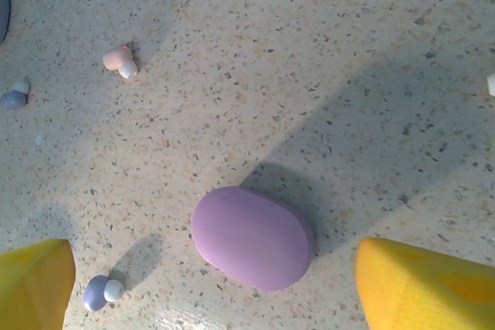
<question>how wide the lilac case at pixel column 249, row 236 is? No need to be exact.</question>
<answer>~0.04 m</answer>
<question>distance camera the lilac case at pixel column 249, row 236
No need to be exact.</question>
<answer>~0.16 m</answer>
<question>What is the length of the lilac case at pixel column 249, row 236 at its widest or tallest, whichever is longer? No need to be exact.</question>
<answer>~0.06 m</answer>
